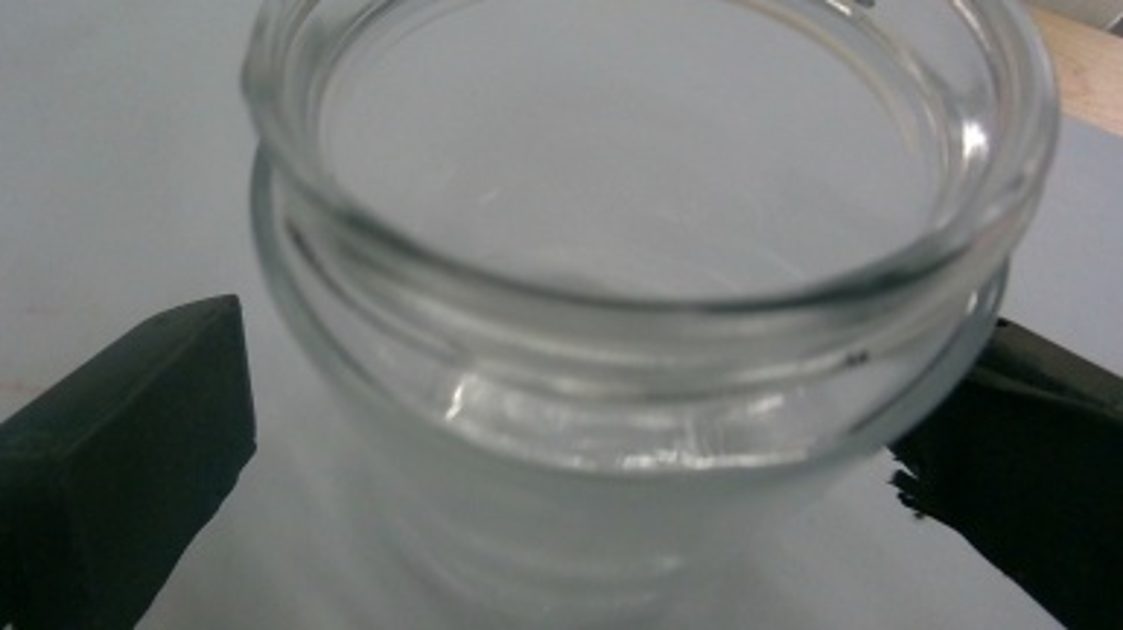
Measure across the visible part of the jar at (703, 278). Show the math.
Real size ≈ 20.3 cm
Opposite edges: (269, 278), (1001, 278)
Apparent size = 1001 − 269 = 732 px
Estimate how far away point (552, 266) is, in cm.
18.1
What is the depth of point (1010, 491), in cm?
6.8
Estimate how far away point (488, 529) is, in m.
0.12
